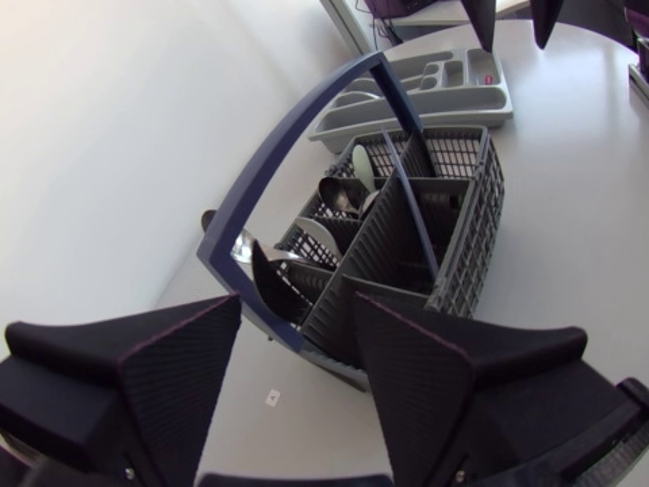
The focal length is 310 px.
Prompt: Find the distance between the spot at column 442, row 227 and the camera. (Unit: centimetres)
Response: 26.1cm

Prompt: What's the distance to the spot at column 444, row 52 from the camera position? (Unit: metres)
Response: 0.528m

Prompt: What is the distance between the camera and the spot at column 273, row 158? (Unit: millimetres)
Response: 156mm

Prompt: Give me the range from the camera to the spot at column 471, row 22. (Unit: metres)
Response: 0.166m

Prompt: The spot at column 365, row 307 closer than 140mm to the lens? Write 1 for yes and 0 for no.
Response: 1

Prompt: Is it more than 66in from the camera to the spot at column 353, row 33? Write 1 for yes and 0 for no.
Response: 0

